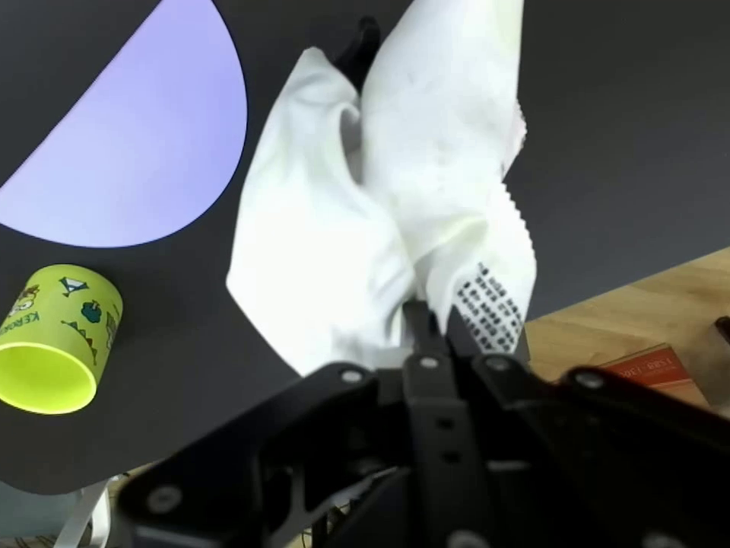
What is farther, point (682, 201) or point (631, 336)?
point (631, 336)

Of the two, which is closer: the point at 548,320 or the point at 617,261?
the point at 617,261

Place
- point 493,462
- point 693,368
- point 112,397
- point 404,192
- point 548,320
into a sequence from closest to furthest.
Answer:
point 493,462 → point 404,192 → point 112,397 → point 548,320 → point 693,368

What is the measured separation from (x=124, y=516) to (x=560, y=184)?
456 mm

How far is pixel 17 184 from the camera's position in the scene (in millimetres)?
421

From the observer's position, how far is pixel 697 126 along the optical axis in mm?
453

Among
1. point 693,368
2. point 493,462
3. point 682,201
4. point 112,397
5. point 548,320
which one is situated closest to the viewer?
point 493,462

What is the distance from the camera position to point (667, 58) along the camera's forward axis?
1.360ft

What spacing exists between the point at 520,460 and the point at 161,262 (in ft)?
1.433

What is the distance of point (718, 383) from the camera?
1.946 meters

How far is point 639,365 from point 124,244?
5.624 ft

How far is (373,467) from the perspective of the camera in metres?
0.126

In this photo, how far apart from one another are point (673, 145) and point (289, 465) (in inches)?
18.32

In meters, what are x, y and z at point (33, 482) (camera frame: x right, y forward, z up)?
(-0.423, 0.687, -0.267)

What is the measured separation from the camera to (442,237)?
0.168 meters

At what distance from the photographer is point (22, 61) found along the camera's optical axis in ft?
1.199

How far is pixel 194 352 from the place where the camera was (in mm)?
560

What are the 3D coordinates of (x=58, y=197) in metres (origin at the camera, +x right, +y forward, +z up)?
(-0.245, 0.433, 0.061)

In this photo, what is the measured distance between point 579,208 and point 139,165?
367 millimetres

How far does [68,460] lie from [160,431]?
13.3 cm

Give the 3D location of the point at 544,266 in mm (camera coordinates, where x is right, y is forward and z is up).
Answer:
(167, 531, 7)

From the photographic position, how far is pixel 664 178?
0.481 m

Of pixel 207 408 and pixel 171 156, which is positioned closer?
pixel 171 156
